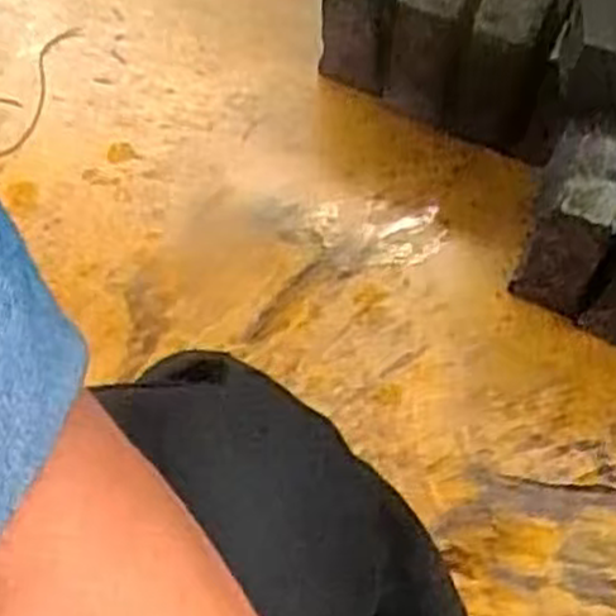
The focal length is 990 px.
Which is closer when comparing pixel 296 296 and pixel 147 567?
pixel 147 567

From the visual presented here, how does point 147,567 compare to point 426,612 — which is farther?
point 426,612

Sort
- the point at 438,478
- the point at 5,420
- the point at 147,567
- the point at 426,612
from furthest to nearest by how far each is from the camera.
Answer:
the point at 438,478 → the point at 426,612 → the point at 147,567 → the point at 5,420

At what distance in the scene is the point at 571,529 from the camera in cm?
84.5

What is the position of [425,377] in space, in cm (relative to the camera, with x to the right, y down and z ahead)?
(11.1, 6.6, 92.6)

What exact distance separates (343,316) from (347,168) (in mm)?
149

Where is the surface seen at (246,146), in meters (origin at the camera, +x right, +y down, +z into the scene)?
(-0.062, -0.164, 1.020)

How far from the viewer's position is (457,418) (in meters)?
0.905

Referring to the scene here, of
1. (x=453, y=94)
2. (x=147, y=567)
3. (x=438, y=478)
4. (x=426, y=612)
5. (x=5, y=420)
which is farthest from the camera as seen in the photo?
(x=453, y=94)

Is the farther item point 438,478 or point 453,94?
point 453,94

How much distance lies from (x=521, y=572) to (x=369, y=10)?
0.518m

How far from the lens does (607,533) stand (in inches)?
33.21

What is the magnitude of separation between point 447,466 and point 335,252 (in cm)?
24.0

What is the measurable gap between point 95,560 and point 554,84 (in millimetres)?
769

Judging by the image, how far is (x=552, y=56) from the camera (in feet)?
2.955

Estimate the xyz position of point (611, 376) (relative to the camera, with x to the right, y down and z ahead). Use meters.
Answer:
(0.284, 0.064, 0.909)

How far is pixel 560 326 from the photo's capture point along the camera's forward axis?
925 mm

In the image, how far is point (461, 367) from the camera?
3.044ft

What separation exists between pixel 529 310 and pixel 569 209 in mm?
156

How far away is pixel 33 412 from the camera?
0.716 ft

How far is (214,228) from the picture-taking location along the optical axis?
38.74 inches

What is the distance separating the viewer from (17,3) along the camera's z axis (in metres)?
1.115

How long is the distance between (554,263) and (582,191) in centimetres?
9.4
